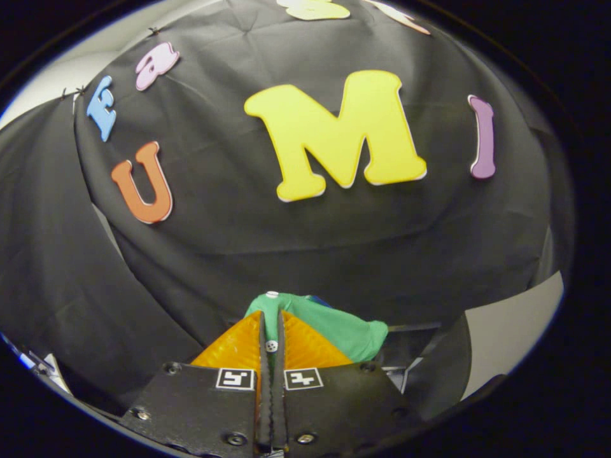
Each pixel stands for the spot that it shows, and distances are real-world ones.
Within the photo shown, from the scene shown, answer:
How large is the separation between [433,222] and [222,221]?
59.1 centimetres

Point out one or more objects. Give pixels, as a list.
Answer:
- green garment (351, 331)

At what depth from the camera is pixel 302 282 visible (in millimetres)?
636

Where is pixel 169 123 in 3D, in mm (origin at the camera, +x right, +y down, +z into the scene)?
(-360, -343, 399)

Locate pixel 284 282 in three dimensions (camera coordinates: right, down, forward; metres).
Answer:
(-0.064, 0.202, 0.649)

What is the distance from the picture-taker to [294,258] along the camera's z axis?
1.930ft

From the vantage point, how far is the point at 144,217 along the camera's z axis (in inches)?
22.61

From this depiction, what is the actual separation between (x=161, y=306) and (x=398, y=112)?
1242 mm

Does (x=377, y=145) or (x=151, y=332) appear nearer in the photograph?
(x=377, y=145)

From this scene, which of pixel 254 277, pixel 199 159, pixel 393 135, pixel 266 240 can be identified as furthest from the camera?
pixel 254 277

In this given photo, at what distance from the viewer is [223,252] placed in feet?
1.989

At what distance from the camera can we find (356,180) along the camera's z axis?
0.446 m

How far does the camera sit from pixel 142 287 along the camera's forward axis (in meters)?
0.664

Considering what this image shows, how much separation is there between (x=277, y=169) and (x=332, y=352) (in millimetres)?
439

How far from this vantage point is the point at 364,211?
1.592 ft

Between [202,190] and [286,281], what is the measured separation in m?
0.412

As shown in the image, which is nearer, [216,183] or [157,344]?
[216,183]

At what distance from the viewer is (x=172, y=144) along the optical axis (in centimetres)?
43.5
